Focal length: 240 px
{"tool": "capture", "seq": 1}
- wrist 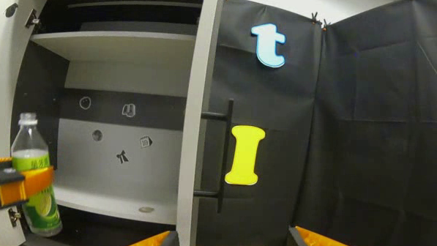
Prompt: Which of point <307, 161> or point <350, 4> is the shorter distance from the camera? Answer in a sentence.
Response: Pretty sure it's point <307, 161>.

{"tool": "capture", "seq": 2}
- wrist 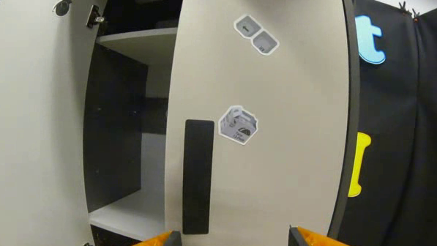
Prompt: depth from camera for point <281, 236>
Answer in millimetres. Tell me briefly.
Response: 321 mm or so.

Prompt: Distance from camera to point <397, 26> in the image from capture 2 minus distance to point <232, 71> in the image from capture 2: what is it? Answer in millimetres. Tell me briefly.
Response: 573 mm farther.

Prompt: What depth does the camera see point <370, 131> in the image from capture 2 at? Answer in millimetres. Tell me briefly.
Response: Maybe 895 mm.

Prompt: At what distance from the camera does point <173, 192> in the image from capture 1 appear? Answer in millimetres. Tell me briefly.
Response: 734 mm from the camera.

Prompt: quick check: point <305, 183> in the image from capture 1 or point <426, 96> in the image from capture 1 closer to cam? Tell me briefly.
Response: Going with point <426, 96> in the image from capture 1.

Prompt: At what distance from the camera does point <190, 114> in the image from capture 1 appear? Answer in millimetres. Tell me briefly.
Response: 233 mm.

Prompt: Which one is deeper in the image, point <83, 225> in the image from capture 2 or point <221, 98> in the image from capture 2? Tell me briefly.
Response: Farther: point <83, 225> in the image from capture 2

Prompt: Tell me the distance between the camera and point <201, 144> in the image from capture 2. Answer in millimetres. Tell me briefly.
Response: About 306 mm from the camera.

